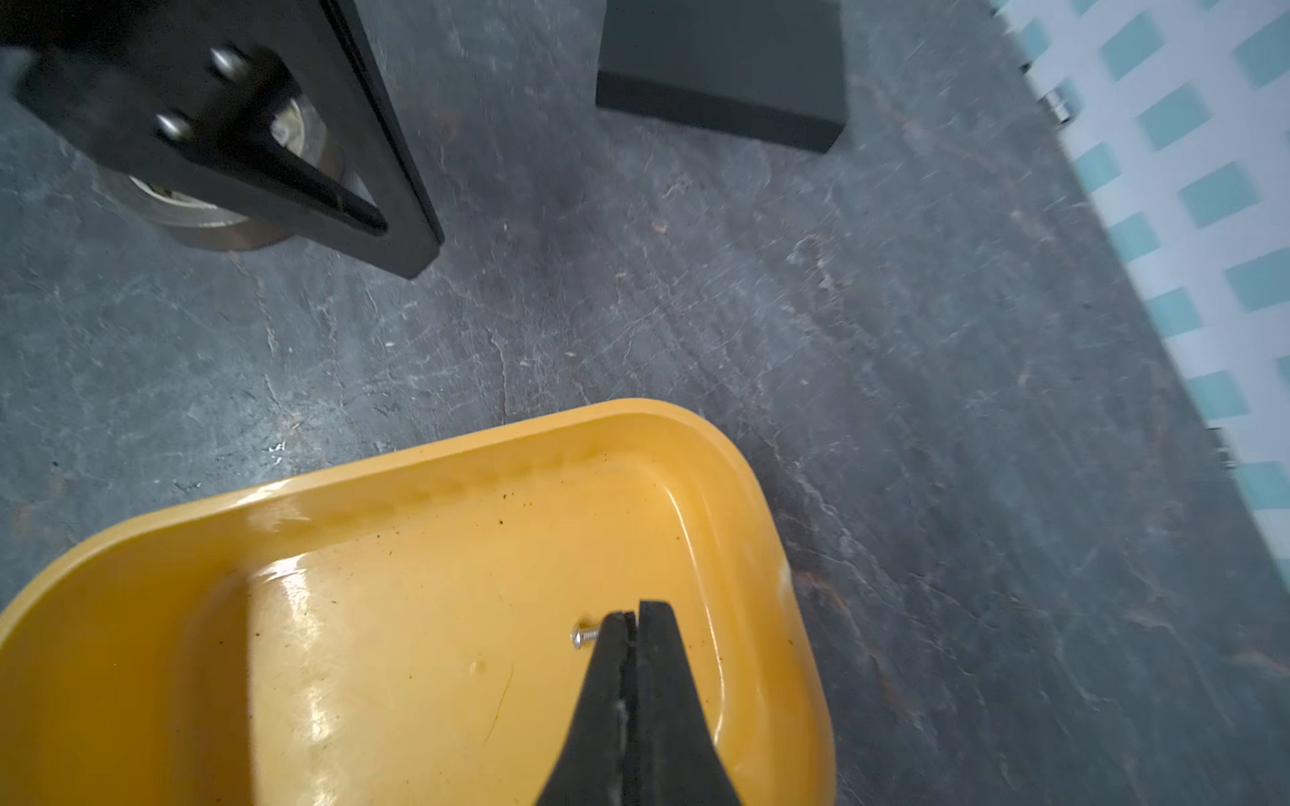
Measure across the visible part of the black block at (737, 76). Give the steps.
Actual span ≈ 16.3 cm
Edges: (597, 76), (844, 76)
Apparent span = 844 − 597 = 247 px
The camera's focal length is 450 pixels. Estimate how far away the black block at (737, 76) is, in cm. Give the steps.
Depth = focal length × actual span ÷ apparent span = 450 × 16.3 ÷ 247 = 29.7 cm
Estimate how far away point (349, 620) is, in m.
0.195
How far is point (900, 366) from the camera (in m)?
0.277
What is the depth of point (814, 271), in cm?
28.5
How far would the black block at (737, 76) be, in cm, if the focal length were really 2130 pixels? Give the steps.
Depth = focal length × actual span ÷ apparent span = 2130 × 16.3 ÷ 247 = 140.6 cm
